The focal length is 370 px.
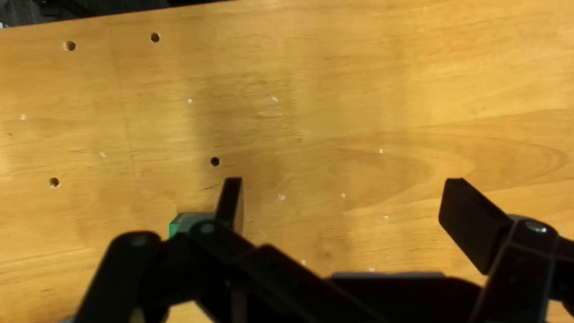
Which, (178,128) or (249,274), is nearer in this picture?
(249,274)

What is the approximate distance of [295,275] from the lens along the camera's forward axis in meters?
0.086

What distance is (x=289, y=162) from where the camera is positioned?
37.3 centimetres

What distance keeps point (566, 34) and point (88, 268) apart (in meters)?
0.534

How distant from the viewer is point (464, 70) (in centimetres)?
37.2

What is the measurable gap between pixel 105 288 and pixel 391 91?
1.101 ft

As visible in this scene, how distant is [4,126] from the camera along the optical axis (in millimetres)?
356

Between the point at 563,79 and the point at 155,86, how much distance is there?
0.406m

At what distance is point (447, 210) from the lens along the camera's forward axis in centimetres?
15.7

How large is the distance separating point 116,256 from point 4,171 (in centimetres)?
35.1

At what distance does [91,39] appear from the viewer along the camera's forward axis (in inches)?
13.86

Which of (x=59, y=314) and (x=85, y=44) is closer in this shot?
(x=85, y=44)

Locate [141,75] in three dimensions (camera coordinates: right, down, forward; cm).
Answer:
(-14.1, -8.3, 35.8)

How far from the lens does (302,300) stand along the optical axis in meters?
0.078

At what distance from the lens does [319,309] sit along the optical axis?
0.242 feet

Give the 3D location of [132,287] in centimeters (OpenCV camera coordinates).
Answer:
(-3.6, 3.0, 8.6)

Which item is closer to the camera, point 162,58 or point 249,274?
point 249,274
